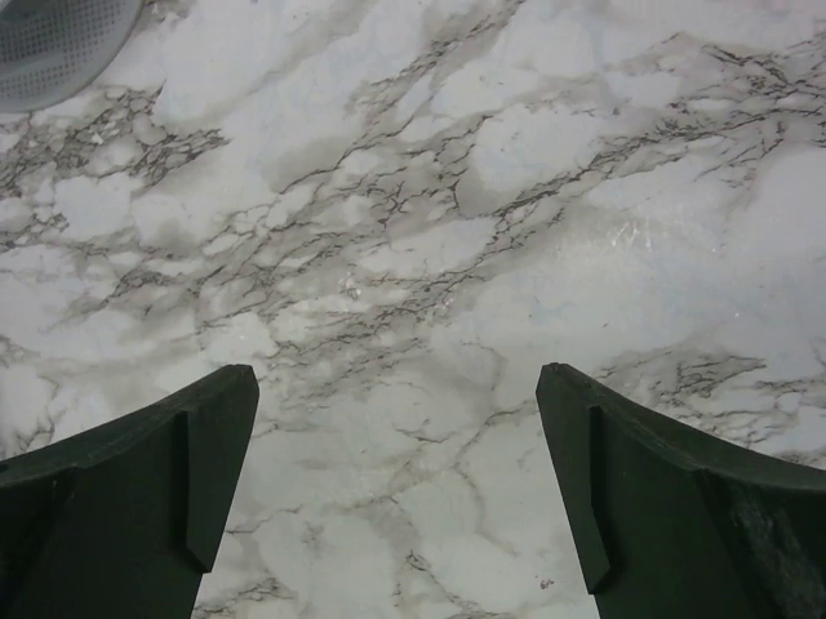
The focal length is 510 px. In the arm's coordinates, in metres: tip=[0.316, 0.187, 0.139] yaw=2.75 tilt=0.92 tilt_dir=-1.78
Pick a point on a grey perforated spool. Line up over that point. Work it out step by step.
Grey perforated spool: at (58, 48)
Spot straight below the gripper: (459, 355)
Gap right in the picture ≈ -0.252 m
Gap up in the picture ≈ 0.196 m
Picture right, in the arm's axes = (cos(yaw), sin(yaw)) = (cos(2.75), sin(2.75)) = (-0.924, 0.382)
Picture up, in the arm's axes = (-sin(yaw), cos(yaw)) = (-0.382, -0.924)
Move = gap right · picture right + gap up · picture up = -0.252 · (-0.924, 0.382) + 0.196 · (-0.382, -0.924) = (0.158, -0.277) m
New position = tip + move = (0.316, 0.187) + (0.158, -0.277) = (0.474, -0.090) m
Distance to move = √(0.158² + (-0.277)²) = 0.319 m
Lined up before moving (within 0.02 m)? 0.319 ≥ 0.02, so no
